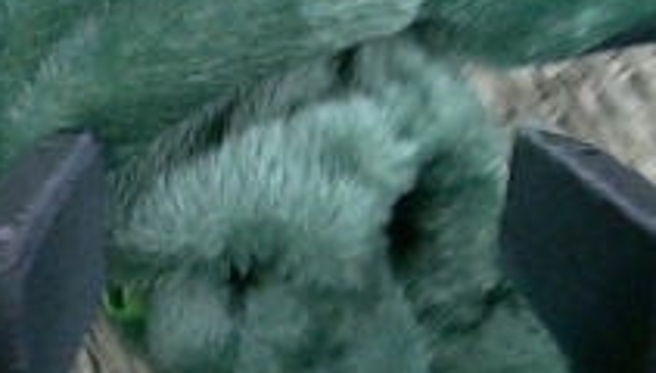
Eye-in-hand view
Input: Estimate the distance between the camera and point (20, 337).
Output: 6.4 cm
Input: How far away from the viewer does point (399, 110) sit?
Output: 10.9 cm
Input: Find the distance between point (10, 359) and the camera.
Output: 6.4 cm
Input: Say the depth of point (495, 54).
Output: 11.7 cm
Input: Depth to point (228, 337), please.
Output: 10.8 cm
